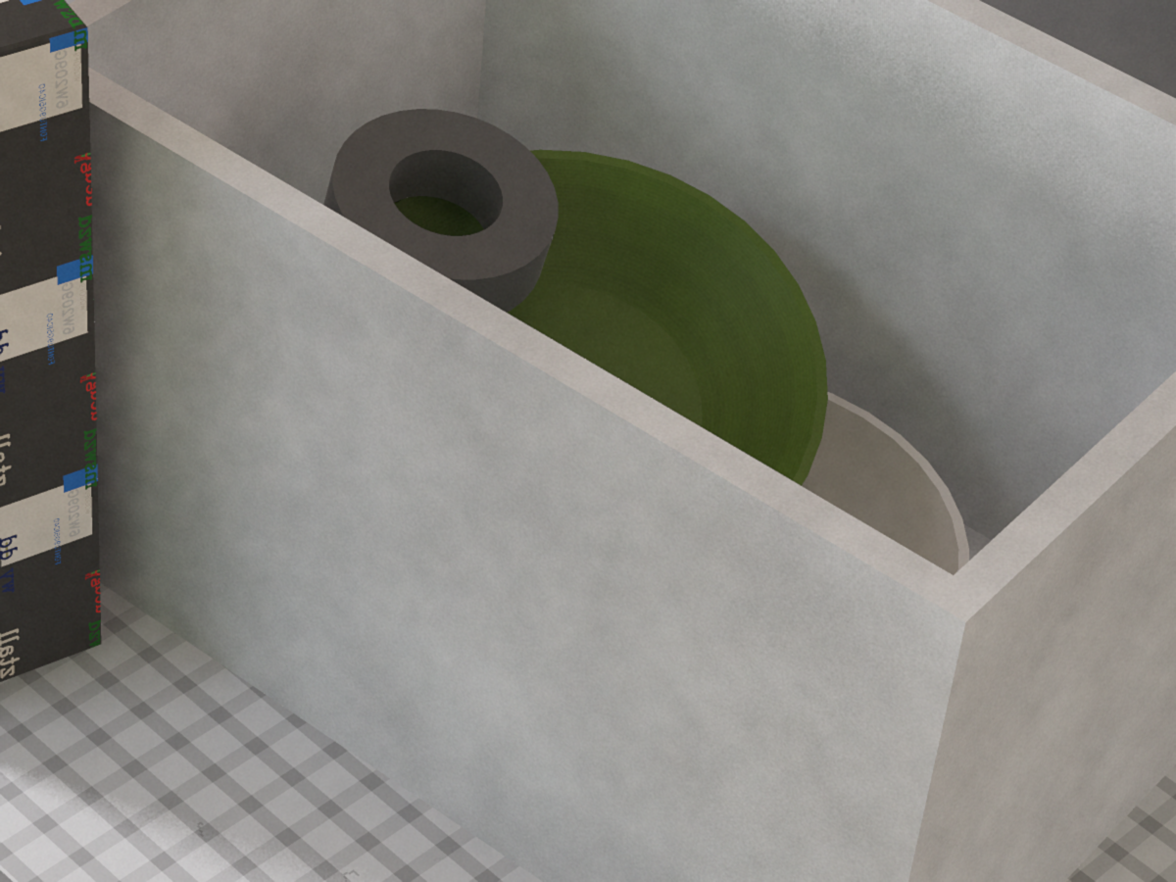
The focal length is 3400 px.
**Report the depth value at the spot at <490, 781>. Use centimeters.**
89.0

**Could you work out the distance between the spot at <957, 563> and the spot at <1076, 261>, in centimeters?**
8.9

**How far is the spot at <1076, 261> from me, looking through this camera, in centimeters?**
92.8

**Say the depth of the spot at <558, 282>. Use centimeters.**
97.5

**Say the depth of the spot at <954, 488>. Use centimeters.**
100.4

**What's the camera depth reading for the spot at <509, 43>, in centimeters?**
103.1

